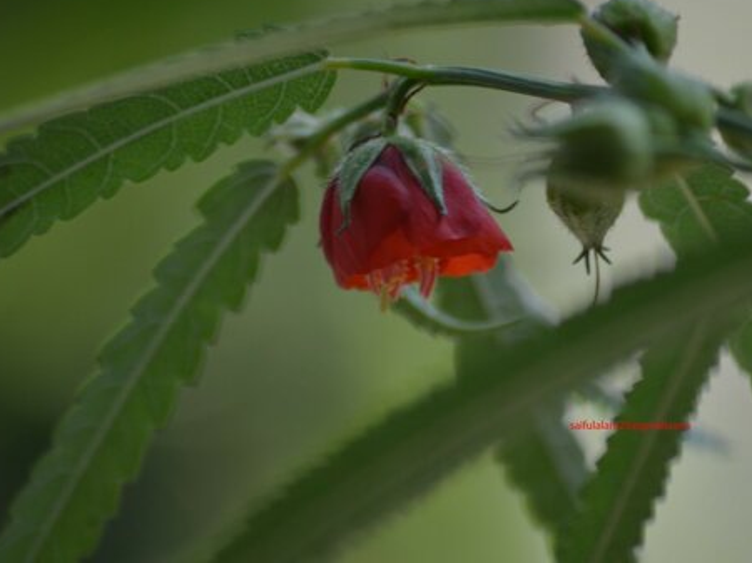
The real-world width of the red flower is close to 2.0 centimetres.
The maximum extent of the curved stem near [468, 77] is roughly 2.9 centimetres.
